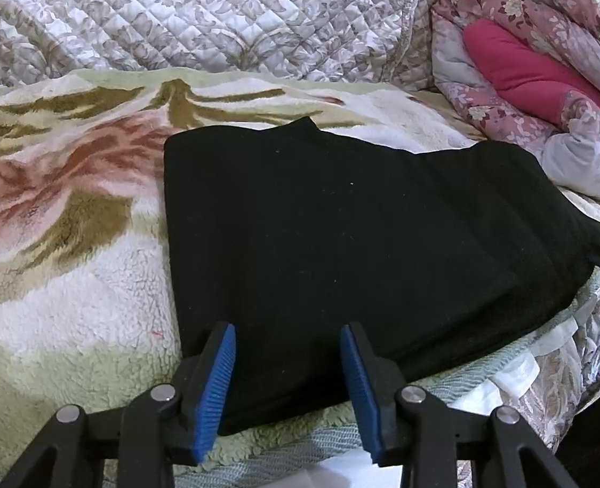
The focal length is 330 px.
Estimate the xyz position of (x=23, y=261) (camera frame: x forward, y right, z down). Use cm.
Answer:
(13.3, -15.1, 0.9)

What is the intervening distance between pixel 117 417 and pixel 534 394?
20.8cm

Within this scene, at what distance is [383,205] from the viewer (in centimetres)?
21.5

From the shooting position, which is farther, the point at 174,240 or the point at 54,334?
the point at 174,240

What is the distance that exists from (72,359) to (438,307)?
0.553 feet

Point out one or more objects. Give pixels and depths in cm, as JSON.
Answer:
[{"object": "floral blanket", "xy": [24, 219], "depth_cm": 15.9}, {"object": "folded black pants", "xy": [355, 230], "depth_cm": 18.6}]

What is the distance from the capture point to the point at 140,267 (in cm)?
14.7

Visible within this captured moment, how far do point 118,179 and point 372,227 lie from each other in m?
0.167

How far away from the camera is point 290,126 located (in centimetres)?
26.9

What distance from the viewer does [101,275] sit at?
0.137 m

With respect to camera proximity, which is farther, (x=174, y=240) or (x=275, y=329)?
(x=174, y=240)

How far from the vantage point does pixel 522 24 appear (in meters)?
0.362

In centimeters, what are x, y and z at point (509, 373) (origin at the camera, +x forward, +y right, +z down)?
(15.4, 12.4, 7.6)

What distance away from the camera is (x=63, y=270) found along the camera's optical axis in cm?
13.3

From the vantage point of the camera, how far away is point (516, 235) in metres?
0.217

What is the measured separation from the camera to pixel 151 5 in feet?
1.183

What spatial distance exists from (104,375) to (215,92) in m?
0.366

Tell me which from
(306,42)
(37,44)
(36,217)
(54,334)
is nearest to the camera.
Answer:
(54,334)
